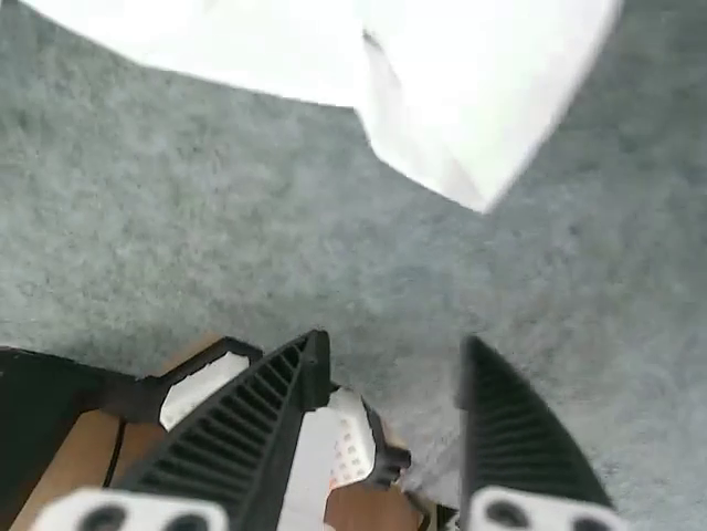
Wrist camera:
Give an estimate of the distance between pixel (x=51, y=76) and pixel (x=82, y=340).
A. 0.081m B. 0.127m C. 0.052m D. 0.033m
B.
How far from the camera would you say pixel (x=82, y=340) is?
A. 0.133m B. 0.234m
B.
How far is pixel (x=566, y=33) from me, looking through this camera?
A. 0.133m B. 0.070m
A.
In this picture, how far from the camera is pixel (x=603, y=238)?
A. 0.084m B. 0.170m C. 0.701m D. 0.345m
B.
